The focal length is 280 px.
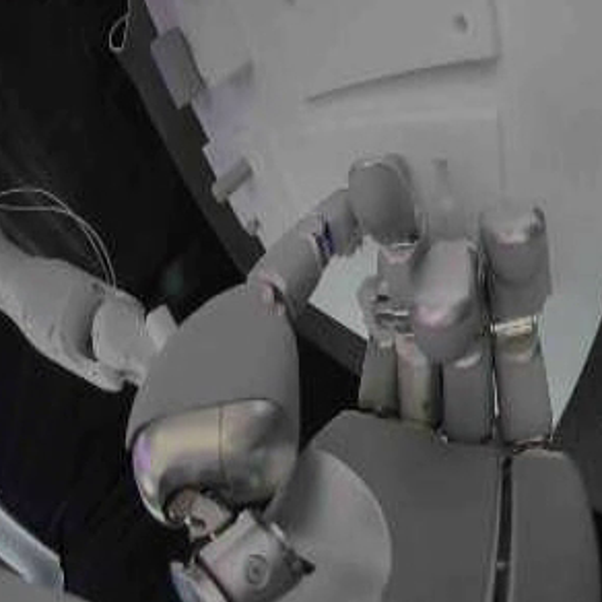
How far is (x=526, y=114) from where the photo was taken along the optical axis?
0.066 metres

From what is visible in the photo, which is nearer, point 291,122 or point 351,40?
point 351,40

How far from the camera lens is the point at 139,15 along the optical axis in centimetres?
28.3

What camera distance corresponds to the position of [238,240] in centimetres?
54.1

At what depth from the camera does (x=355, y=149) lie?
0.442ft

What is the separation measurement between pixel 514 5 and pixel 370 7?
0.174 feet

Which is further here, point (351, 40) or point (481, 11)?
point (351, 40)

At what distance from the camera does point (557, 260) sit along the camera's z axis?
8.7 centimetres

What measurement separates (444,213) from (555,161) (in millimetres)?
55

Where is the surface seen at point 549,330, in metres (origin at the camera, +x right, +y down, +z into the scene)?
(0.130, 0.018, 0.112)

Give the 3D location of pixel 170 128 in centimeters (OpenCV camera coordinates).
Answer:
(-25.8, -24.8, 46.7)

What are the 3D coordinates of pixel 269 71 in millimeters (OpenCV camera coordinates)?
(-25, -116, 157)

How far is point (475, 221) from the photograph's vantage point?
0.105 metres

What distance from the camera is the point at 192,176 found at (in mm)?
535

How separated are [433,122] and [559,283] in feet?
0.277

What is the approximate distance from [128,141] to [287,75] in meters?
0.635

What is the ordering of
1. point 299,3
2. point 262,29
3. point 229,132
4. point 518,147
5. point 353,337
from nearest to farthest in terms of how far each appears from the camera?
1. point 518,147
2. point 299,3
3. point 262,29
4. point 229,132
5. point 353,337

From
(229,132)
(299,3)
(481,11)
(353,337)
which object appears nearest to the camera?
(481,11)

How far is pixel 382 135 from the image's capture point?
114mm

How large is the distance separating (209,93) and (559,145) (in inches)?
11.24

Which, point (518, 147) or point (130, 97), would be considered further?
point (130, 97)

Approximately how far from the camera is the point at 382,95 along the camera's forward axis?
0.361ft
